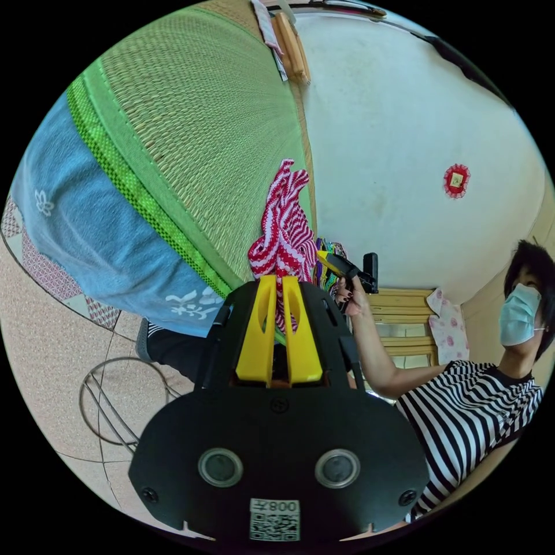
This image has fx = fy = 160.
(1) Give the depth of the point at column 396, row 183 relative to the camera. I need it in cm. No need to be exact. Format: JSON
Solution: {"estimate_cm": 79}
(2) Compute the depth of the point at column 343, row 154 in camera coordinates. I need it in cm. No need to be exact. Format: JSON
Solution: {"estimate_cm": 75}
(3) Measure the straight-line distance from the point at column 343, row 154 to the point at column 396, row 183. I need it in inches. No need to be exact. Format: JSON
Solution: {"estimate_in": 16}
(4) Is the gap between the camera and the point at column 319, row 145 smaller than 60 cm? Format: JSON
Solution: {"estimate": false}
